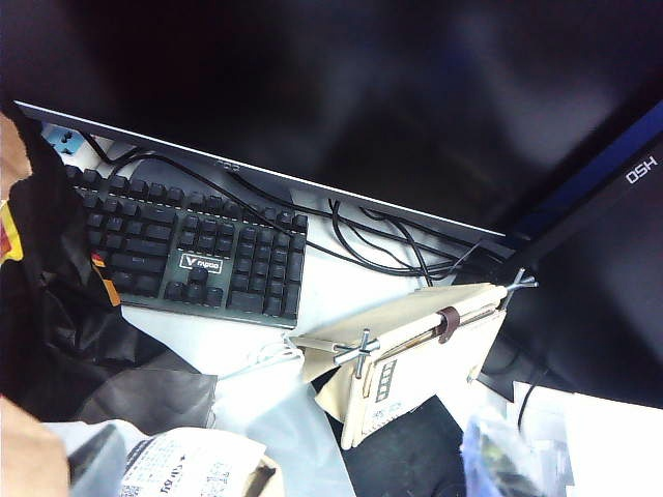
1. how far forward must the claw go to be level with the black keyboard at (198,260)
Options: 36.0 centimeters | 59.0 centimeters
36.0 centimeters
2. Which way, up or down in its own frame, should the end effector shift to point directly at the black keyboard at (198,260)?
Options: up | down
down
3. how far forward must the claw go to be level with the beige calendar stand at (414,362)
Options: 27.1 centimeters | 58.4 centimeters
27.1 centimeters
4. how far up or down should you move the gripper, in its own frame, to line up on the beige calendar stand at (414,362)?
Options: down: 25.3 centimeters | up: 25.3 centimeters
down: 25.3 centimeters
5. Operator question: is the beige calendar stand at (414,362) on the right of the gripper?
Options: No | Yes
Yes
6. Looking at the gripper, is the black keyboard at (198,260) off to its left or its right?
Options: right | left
left
